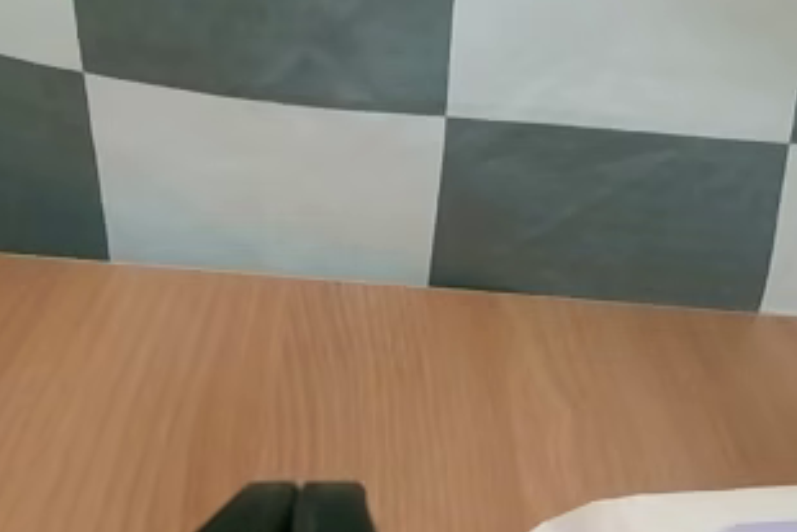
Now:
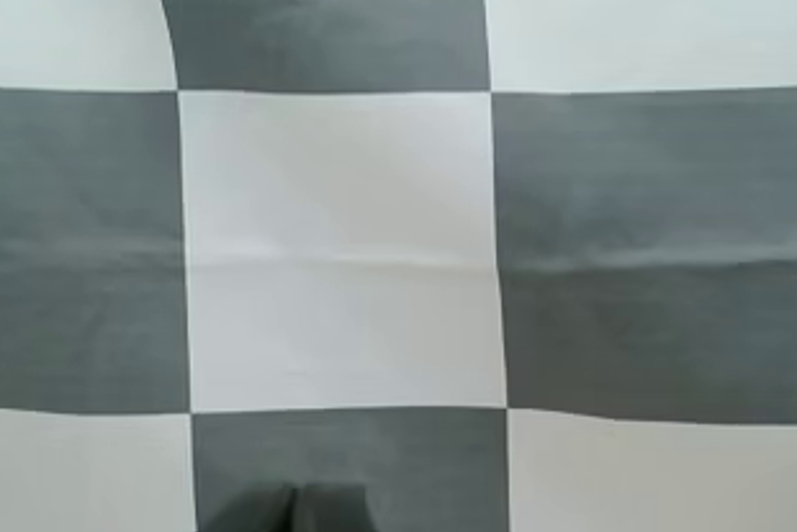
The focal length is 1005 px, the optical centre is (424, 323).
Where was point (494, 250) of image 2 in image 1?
out of view
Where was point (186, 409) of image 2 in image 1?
out of view
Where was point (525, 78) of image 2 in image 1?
out of view
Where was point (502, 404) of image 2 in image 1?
out of view
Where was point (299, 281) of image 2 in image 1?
out of view
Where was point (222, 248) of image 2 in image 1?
out of view
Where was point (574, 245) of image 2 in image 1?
out of view
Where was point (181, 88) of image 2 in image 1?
out of view
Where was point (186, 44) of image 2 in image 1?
out of view
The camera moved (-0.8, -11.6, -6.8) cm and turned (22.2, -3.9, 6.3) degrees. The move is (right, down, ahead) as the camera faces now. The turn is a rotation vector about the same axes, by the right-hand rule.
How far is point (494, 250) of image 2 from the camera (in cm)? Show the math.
Same point in image 1: out of view, so can't triangulate
Estimated depth ≈ 46.4 cm
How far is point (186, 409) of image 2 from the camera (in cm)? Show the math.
Same point in image 1: out of view, so can't triangulate
Estimated depth ≈ 48.4 cm
